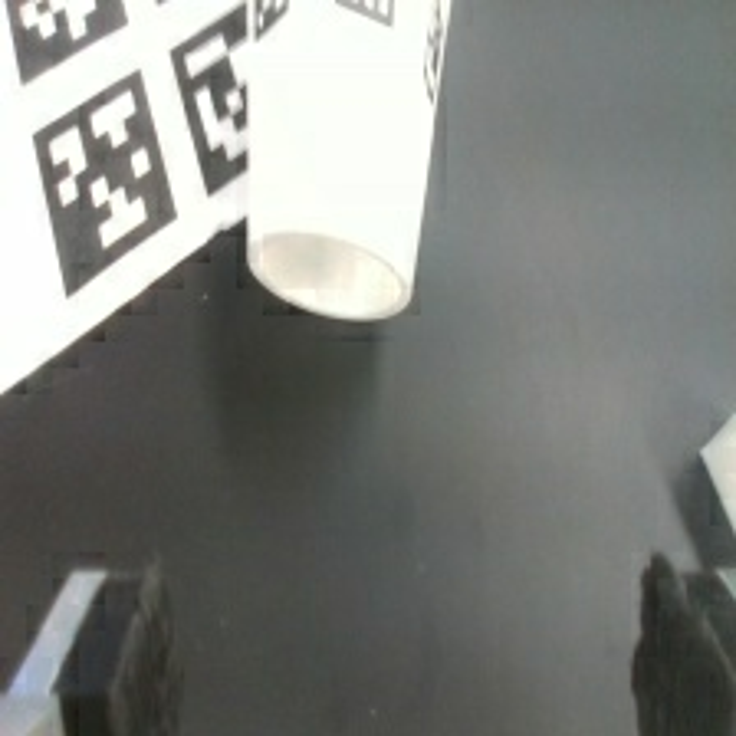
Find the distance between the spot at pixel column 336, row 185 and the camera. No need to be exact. approximately 7 inches
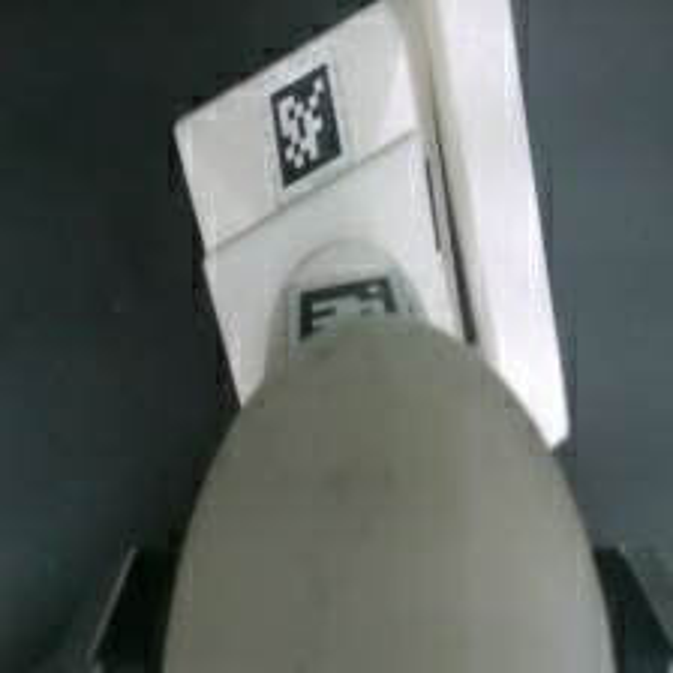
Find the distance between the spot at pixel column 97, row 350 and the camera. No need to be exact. approximately 7 inches
